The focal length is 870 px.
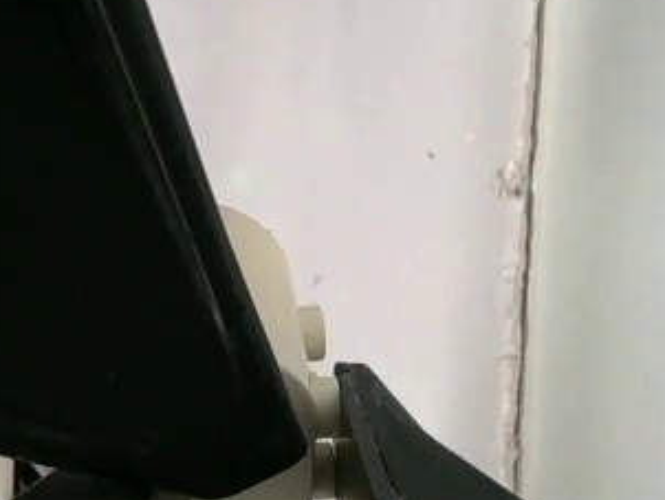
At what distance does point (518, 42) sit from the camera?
345 millimetres

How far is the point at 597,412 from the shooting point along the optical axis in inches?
12.30

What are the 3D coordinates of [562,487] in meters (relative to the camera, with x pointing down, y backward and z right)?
(0.088, -0.326, 0.085)

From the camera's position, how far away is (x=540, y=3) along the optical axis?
0.341 meters

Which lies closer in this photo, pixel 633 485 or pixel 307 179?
pixel 633 485

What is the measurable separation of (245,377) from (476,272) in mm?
283

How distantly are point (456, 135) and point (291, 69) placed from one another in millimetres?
158

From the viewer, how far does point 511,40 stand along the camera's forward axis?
0.347 meters

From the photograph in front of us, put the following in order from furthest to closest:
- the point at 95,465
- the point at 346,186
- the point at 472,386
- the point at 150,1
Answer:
1. the point at 150,1
2. the point at 346,186
3. the point at 472,386
4. the point at 95,465

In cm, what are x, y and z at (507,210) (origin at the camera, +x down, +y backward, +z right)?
(-1.6, -34.9, 6.9)

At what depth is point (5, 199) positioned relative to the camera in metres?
0.070

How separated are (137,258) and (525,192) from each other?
0.281 metres

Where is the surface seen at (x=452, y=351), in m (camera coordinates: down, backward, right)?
(0.043, -0.375, 0.051)

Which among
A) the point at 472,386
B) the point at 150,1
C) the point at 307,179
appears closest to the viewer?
the point at 472,386

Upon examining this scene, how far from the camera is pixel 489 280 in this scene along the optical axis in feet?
1.170

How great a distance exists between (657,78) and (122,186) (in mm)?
260

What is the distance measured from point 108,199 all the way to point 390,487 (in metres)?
0.043

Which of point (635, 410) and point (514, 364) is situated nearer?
point (635, 410)

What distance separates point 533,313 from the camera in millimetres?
341

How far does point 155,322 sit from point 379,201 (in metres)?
0.345

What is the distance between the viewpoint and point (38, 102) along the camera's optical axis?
2.62 inches

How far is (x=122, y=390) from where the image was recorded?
3.29 inches

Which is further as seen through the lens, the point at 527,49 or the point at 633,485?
the point at 527,49
